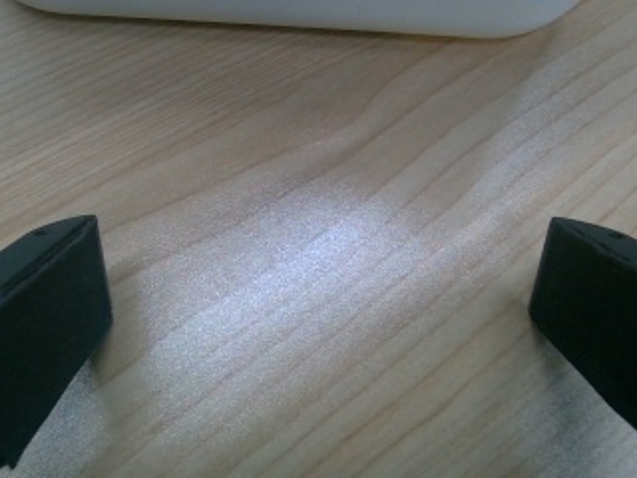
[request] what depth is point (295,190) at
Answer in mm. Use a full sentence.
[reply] The distance between the lens and point (295,190) is 109 millimetres.
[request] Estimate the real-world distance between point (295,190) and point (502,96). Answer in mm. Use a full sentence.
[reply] Measured in 3D, the distance from point (295,190) to point (502,96) is 66 millimetres.
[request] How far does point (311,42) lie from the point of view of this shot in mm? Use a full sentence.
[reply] The camera's distance to point (311,42) comes out to 128 millimetres.
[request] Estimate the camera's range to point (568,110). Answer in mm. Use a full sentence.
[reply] From where the picture was taken, point (568,110) is about 124 millimetres away.
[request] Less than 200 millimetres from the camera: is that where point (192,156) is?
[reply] Yep.
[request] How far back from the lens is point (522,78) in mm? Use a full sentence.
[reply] The distance from the camera to point (522,78) is 128 millimetres.
